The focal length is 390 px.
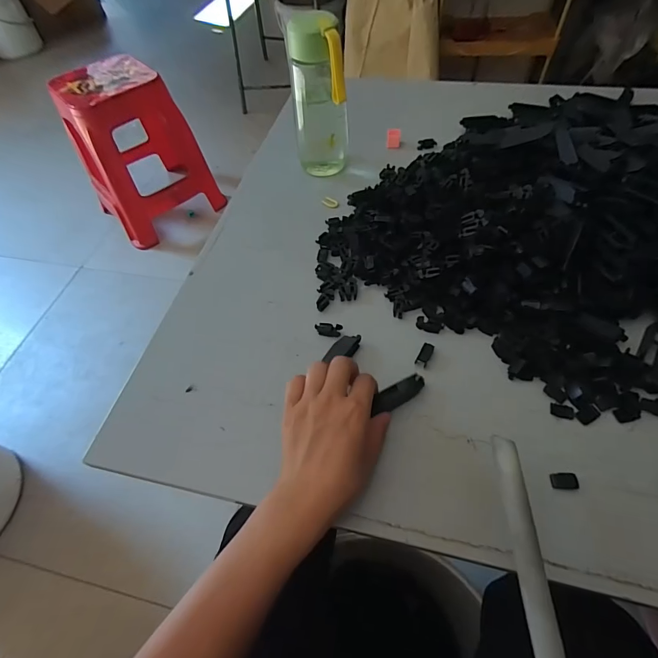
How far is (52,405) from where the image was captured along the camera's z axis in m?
1.056

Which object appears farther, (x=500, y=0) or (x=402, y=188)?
(x=500, y=0)

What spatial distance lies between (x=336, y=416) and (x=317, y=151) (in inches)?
16.25

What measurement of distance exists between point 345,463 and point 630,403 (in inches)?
11.03

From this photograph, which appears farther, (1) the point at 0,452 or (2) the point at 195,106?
(2) the point at 195,106

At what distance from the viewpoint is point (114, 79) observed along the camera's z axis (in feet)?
3.616

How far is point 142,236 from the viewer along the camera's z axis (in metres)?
1.360

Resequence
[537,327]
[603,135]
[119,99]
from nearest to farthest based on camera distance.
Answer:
1. [537,327]
2. [603,135]
3. [119,99]

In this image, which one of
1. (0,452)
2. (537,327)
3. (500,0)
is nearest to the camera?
(537,327)

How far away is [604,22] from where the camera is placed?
1412mm

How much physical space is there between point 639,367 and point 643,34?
1611mm

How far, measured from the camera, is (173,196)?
1335 millimetres

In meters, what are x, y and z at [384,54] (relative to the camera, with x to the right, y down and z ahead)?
(0.206, -1.011, 1.444)

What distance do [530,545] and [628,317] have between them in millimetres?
280

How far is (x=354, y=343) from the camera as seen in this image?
410mm

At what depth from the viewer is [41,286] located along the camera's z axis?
136.6cm

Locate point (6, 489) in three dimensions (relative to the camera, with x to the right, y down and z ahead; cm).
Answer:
(-71.8, 35.8, 87.3)

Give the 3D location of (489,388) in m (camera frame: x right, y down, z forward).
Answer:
(0.158, 0.059, 0.387)

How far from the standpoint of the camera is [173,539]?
3.160 feet

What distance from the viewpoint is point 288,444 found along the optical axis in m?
0.318

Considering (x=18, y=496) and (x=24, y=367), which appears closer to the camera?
(x=18, y=496)

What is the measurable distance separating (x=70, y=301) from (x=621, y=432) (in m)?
1.508

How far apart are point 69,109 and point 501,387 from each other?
4.249ft
